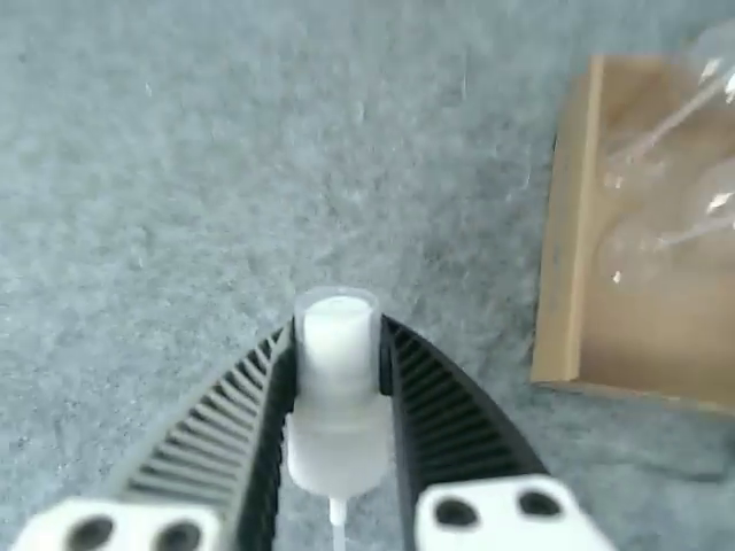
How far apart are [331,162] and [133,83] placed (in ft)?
0.41

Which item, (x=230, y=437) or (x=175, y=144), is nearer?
(x=230, y=437)

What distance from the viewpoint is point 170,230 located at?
0.907 feet

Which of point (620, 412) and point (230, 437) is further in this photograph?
point (620, 412)

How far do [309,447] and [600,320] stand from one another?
182 mm

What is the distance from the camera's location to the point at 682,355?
250 millimetres

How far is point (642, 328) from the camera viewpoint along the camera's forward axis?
0.25m

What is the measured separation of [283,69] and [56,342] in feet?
0.62

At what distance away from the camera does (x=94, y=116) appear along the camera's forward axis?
29.4 centimetres

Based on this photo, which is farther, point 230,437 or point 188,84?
point 188,84

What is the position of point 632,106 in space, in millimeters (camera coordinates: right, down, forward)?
(133, -88, 261)

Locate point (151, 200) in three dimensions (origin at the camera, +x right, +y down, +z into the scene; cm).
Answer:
(-11.6, -4.3, 28.1)

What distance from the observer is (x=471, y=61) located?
288 millimetres

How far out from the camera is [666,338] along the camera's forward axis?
252 millimetres

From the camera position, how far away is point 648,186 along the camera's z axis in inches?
10.44

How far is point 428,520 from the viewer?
0.07 meters

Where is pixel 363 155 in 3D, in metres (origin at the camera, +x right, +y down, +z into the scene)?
(-0.002, -0.067, 0.279)

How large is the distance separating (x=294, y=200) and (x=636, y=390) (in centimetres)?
19.4

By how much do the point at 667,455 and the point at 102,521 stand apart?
0.25 metres

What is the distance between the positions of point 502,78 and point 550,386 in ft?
0.54

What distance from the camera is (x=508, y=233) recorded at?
26.6 cm
